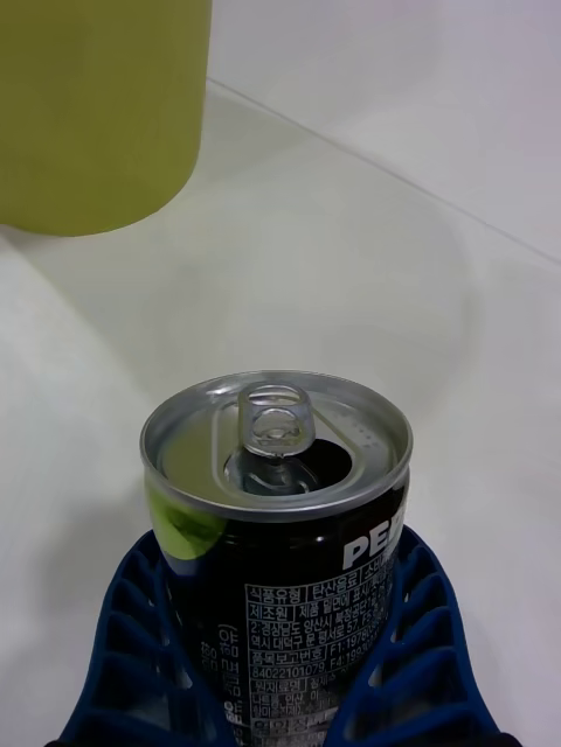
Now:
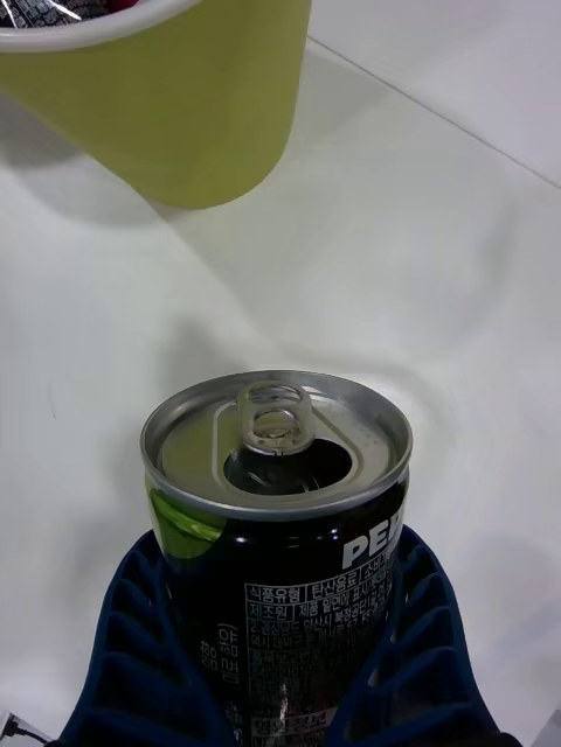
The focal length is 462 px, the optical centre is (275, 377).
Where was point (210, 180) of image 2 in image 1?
[76, 162]
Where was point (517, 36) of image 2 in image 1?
[428, 106]
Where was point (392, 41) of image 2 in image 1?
[305, 96]
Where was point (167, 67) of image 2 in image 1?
out of view
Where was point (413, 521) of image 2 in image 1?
hidden
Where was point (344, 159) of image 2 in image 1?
[259, 193]
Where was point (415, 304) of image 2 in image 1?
[365, 357]
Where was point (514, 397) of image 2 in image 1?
[518, 479]
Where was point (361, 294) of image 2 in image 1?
[292, 345]
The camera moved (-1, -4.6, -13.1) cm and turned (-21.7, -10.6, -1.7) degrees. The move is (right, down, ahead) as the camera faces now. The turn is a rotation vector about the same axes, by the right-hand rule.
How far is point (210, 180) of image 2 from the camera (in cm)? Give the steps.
In image 1: (76, 162)
Lens distortion: small
Corrected for the turn = (76, 162) rotated by (21.7, 10.6, 1.7) degrees = (138, -90)
Disparity in y = -90 - 180 = -270 px
Pixels from centre = -90 - 377 = -467 px
Depth = (focal length × move down - pixels from centre × move ahead) / disparity = (462 × (-4.6) - (-467) × (-13.1)) / (-270) = (-2125.2 - 6117.7) / (-270) = -8242.9 / (-270) = 30.5 cm
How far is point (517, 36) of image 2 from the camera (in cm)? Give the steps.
In image 1: (428, 106)
Lens distortion: too large to triangulate
Depth by eye ≈ 34.8 cm
